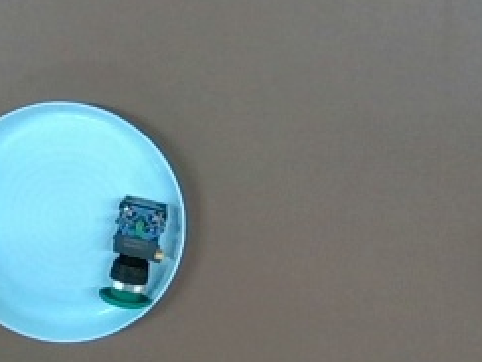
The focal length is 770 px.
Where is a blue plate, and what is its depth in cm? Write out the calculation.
Pixel: (38, 186)
Opposite edges: (63, 103), (63, 341)
Apparent size = 341 - 103 = 238 px
Physical size ≈ 18.1 cm
Depth = focal length * physical size / apparent size = 770 * 18.1 / 238 = 58.6 cm
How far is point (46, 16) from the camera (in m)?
0.578
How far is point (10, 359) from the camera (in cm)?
60.2
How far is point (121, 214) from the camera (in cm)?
57.1
